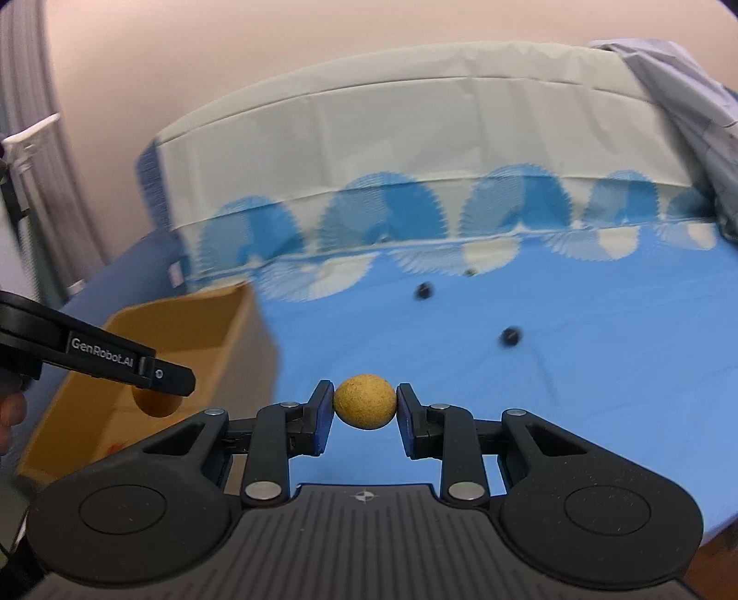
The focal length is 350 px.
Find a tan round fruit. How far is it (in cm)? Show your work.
Position in the image: (365, 400)
Edge pixels: (365, 374), (365, 429)
Size in the image = 429 - 374 = 55 px
Real size ≈ 2.2 cm
Distance = focal length · real size / size in the image = 350 · 2.2 / 55 = 14.0 cm
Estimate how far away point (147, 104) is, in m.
0.73
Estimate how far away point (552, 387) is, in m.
0.37
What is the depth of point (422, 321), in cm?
53.3
